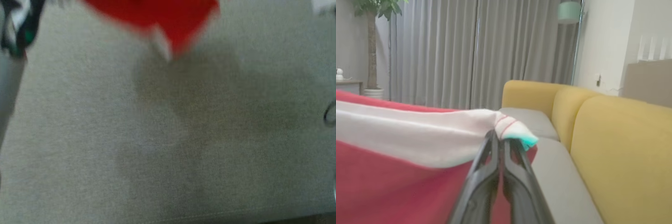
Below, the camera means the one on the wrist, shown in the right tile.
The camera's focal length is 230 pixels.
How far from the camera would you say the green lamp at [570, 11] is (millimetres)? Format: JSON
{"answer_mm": 2831}
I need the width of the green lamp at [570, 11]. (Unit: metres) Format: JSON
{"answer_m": 0.277}
